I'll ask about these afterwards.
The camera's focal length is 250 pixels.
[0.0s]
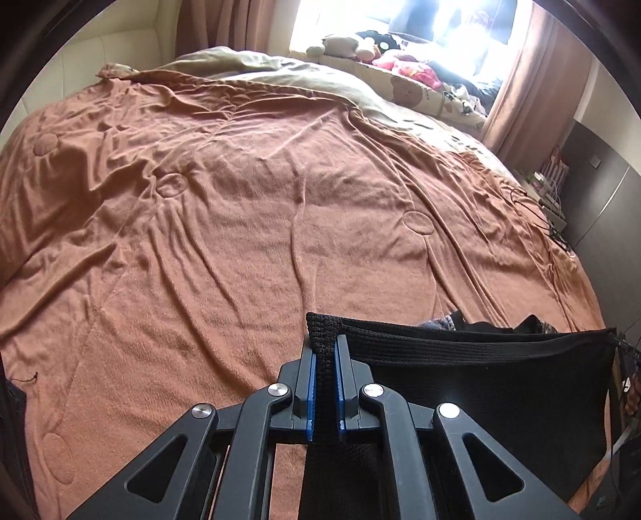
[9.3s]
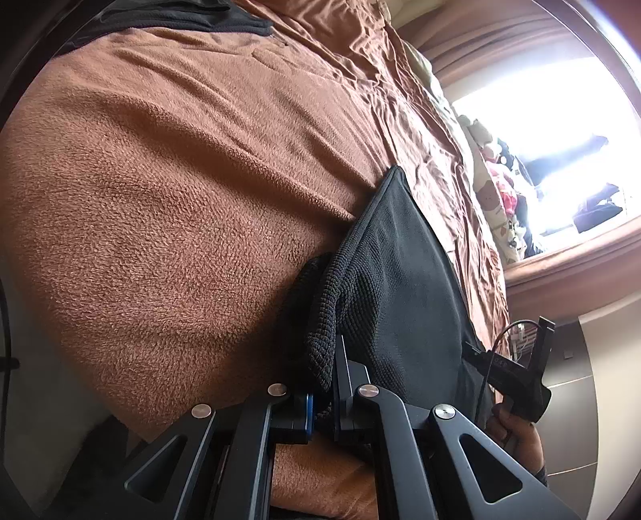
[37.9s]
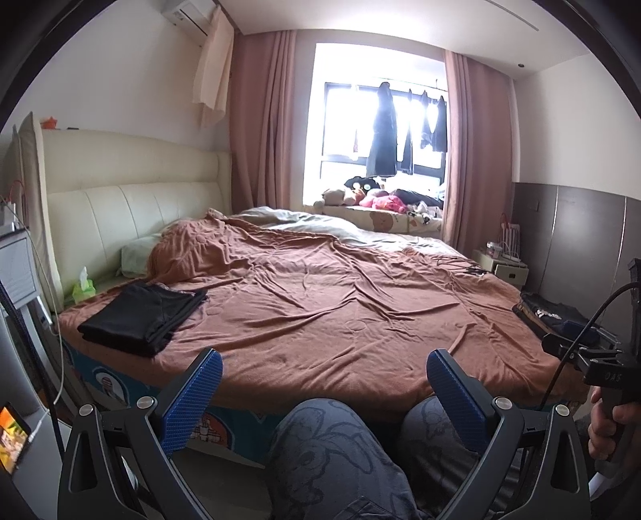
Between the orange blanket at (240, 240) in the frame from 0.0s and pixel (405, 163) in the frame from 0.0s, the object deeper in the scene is pixel (405, 163) in the frame from 0.0s.
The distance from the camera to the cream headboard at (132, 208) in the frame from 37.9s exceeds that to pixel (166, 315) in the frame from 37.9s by 0.319 m.
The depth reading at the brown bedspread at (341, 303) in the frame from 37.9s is 0.778 m.
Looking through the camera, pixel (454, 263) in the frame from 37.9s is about 1.275 m away.
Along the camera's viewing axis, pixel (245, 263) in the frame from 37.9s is 1.041 m out.
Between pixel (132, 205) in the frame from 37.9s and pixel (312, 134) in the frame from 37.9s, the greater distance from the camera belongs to pixel (312, 134) in the frame from 37.9s.
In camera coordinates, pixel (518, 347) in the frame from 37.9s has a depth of 0.530 m.
